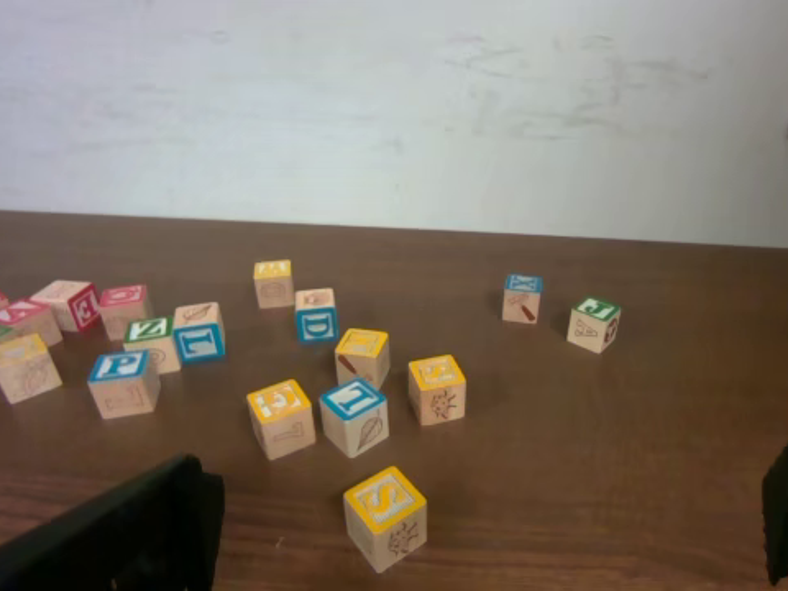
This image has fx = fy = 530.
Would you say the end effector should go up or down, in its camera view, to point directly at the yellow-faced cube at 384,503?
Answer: Down
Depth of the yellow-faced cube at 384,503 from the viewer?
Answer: About 0.257 m
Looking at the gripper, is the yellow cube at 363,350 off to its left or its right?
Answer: Left
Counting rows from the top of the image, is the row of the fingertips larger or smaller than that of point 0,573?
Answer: Smaller
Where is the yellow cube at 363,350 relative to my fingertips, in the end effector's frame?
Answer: Left: 0.073 m; down: 0.118 m; forward: 0.248 m
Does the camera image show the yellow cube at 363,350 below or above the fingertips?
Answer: Above
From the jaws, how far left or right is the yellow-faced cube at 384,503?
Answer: Left: 0.040 m
